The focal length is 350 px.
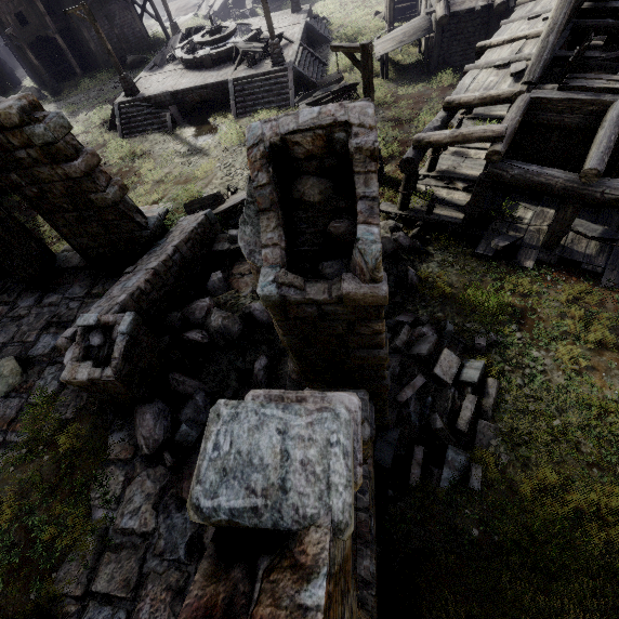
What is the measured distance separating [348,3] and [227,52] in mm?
15317

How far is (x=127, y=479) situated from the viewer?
7175mm

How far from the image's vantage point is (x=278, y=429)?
6.59 feet

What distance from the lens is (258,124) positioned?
3.49m

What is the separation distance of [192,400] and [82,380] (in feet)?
7.01

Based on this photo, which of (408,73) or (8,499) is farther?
(408,73)

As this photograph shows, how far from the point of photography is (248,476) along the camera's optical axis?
1.89 meters

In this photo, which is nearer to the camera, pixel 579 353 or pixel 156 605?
pixel 156 605

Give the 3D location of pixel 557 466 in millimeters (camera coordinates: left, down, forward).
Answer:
(-4600, 2920, 6601)

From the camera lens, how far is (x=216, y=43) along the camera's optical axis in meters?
23.0

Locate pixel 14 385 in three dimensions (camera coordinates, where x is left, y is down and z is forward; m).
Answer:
(7.96, 2.05, 9.16)

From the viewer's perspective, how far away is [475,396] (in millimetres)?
7434

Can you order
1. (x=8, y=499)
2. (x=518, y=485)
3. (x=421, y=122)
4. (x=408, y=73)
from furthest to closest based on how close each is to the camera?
(x=408, y=73) → (x=421, y=122) → (x=8, y=499) → (x=518, y=485)

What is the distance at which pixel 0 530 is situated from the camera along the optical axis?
22.4ft

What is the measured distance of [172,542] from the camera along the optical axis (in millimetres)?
6357

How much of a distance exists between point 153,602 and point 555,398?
336 inches

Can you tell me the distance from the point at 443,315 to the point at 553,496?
181 inches

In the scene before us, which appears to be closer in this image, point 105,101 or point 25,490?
point 25,490

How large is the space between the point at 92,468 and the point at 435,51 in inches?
915

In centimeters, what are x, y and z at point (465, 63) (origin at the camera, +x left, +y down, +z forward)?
(-843, -1333, 1875)

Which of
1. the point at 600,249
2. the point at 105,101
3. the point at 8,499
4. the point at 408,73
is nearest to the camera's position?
the point at 8,499

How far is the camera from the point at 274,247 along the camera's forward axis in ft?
12.6

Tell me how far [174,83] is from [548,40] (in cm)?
2093
